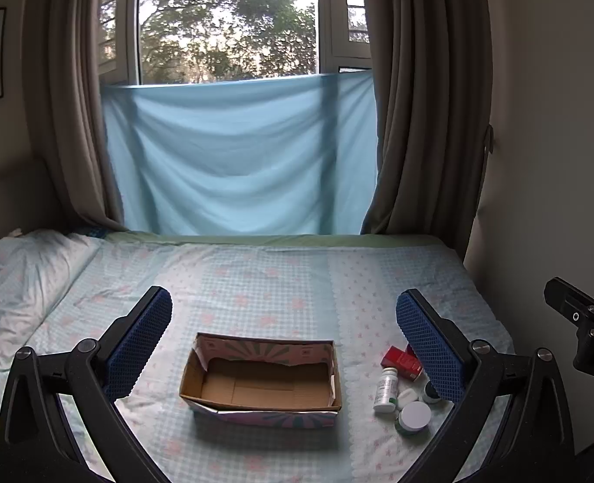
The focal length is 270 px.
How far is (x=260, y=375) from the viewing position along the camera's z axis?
570 mm

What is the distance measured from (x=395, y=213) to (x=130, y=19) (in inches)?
57.59

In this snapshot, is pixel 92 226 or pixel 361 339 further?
pixel 92 226

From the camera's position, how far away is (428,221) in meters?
0.992

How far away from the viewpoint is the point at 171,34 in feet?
2.604

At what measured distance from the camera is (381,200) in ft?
3.199

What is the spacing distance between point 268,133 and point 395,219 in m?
0.605

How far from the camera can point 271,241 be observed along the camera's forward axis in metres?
1.033

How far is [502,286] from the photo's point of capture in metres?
0.769

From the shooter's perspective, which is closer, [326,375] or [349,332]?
[326,375]

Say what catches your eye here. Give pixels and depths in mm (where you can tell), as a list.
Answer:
- pillow (11, 278)
- open cardboard box (260, 382): 552 mm
- red carton (401, 362): 546 mm
- white pill bottle (385, 389): 492 mm
- blue cloth (237, 157): 1052 mm

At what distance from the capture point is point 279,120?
97.8cm

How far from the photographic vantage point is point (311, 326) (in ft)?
2.311

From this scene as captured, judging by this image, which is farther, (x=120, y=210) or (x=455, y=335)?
(x=120, y=210)

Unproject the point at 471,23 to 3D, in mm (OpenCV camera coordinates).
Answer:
(579, -669, 492)

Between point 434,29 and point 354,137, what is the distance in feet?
1.799

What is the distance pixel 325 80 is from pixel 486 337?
1.034m

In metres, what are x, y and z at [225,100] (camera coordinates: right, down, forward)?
(-0.283, -0.559, 0.936)
